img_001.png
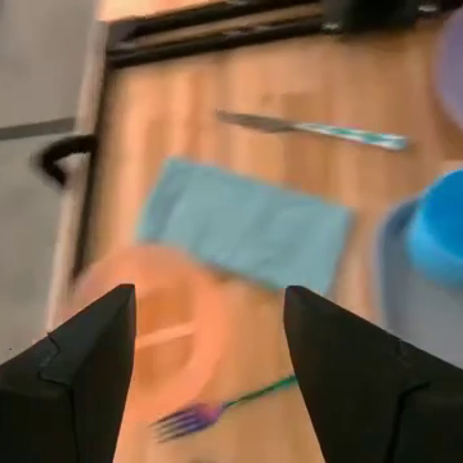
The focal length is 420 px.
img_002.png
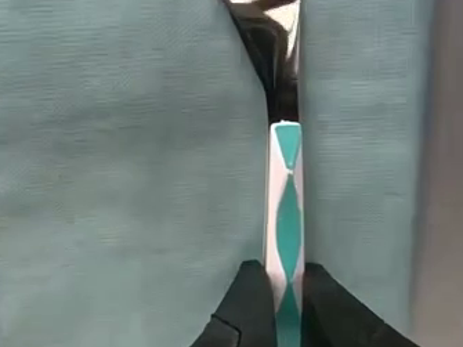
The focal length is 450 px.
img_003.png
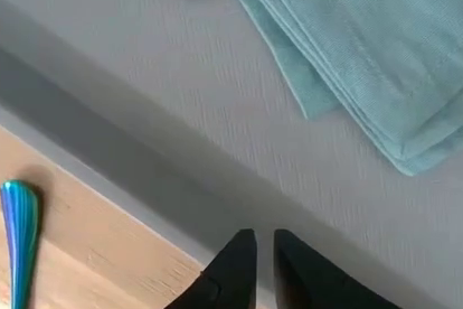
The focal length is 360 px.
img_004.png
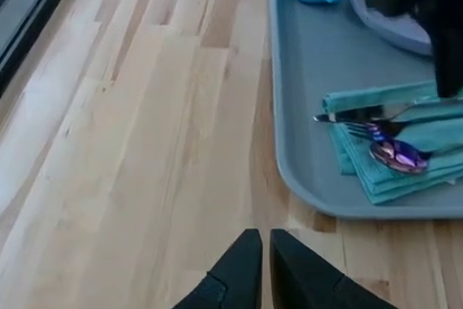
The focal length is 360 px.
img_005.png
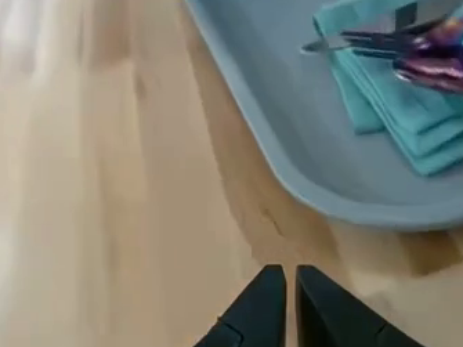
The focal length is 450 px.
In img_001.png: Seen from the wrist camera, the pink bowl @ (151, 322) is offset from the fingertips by 1.7 inches to the left.
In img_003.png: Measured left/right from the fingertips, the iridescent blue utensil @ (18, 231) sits 4.4 inches to the left.
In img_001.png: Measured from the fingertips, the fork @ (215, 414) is 14.0 inches away.
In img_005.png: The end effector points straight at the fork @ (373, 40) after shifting 2.1 inches to the right and 2.4 inches up.
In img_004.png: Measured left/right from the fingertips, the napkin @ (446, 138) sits 8.0 inches to the right.
